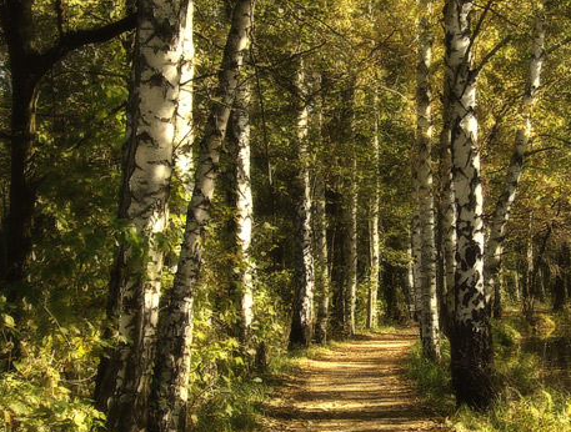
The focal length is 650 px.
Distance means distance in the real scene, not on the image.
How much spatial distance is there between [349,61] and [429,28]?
477 centimetres

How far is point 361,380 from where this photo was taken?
45.6 feet

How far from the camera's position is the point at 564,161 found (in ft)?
58.4

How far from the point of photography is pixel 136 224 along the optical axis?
5.48 meters

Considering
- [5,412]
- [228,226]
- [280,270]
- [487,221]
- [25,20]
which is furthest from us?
[280,270]

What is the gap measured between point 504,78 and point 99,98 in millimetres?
13883

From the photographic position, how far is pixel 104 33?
6518 millimetres

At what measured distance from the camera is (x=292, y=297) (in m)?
20.3

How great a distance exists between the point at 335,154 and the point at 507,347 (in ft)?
23.9

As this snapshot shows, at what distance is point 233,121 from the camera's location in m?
12.3

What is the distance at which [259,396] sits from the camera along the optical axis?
34.9ft

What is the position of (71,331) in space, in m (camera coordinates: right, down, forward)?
(-1.55, 0.87, 5.08)

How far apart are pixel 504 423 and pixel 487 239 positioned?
9156 millimetres

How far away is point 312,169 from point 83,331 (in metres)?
12.1

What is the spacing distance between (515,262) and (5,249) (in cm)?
4451

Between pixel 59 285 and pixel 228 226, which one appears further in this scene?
pixel 228 226

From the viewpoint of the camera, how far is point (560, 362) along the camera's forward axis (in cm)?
1736

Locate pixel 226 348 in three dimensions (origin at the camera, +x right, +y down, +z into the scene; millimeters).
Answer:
(-824, 1942, 9520)

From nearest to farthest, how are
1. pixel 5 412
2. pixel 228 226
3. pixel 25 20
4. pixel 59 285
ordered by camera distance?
pixel 5 412 < pixel 59 285 < pixel 25 20 < pixel 228 226

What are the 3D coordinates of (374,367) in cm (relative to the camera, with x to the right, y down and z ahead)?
(224, 384, 1595)

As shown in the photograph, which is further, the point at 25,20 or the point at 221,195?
the point at 221,195

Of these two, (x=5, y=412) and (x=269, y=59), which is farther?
(x=269, y=59)

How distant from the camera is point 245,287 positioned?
1104cm
